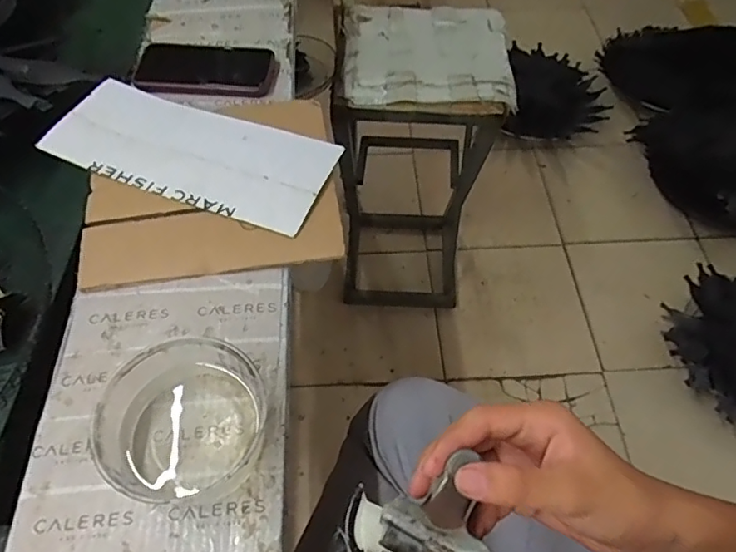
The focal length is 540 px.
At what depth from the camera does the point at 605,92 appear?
6.108 feet

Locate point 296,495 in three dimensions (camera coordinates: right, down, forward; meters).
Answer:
(-0.157, 0.479, 1.187)

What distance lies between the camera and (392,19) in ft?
3.451

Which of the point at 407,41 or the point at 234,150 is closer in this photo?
the point at 234,150

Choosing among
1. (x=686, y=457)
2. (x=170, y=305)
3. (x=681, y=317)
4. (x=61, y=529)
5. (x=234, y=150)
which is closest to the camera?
(x=61, y=529)

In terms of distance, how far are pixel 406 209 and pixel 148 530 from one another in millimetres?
1382

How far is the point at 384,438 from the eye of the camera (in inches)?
24.60

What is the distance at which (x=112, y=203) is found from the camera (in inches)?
21.75

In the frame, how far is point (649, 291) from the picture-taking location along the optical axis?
1.435 meters

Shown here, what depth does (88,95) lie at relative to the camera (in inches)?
24.98

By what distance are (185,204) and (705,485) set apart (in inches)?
49.50

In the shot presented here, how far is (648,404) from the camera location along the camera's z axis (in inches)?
50.03

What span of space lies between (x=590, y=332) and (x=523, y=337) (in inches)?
6.83

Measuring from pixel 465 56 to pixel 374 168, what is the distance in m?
0.742

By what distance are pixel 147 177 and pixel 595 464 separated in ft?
1.607

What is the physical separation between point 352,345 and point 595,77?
1.303 meters

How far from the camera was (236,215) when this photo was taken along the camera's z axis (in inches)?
21.24

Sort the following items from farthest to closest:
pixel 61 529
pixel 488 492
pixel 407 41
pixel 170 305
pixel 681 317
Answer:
pixel 681 317 > pixel 407 41 > pixel 170 305 > pixel 61 529 > pixel 488 492

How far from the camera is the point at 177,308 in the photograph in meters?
0.493

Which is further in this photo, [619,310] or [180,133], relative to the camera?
[619,310]

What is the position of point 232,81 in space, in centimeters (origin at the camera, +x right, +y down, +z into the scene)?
(-16.6, -23.7, 66.7)

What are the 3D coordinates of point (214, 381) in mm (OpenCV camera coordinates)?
(-125, 87, 446)

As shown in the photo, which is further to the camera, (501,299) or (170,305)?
(501,299)
